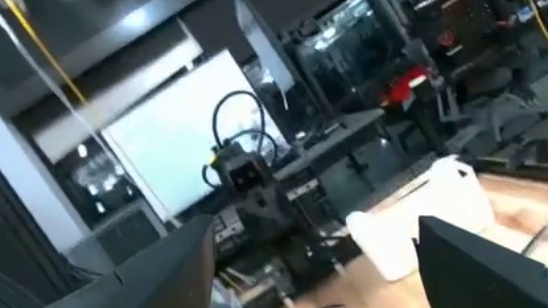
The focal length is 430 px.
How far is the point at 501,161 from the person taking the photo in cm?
70.5

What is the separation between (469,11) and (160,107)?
7.338 ft

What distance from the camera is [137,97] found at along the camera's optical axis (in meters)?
3.44

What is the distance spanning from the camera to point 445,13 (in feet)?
7.33

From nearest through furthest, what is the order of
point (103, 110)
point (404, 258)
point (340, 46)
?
point (404, 258), point (103, 110), point (340, 46)

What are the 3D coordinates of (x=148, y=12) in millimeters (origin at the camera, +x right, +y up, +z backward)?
(-999, 1127, -3423)

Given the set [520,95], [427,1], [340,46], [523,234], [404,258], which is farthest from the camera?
[340,46]

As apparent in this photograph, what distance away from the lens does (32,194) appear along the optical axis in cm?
333.1

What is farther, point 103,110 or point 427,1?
point 103,110

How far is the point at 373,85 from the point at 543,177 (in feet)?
7.47

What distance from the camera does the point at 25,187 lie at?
10.898 ft

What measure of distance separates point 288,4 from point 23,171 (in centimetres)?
253.6

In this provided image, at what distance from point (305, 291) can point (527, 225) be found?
37.8 cm

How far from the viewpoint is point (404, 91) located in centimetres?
253.9

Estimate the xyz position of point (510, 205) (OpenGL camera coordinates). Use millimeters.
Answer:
(339, -74, -603)

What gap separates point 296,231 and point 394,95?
6.615 ft

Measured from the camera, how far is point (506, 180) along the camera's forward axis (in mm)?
680

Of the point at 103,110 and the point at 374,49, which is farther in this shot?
the point at 374,49

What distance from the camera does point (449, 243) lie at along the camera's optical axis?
0.09 meters

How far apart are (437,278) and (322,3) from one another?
3.90 meters

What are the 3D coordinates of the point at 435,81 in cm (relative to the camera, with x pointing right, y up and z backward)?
(88.8, 40.0, -234.0)

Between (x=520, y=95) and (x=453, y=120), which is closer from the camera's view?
(x=520, y=95)

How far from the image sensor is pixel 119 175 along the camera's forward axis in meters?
3.45
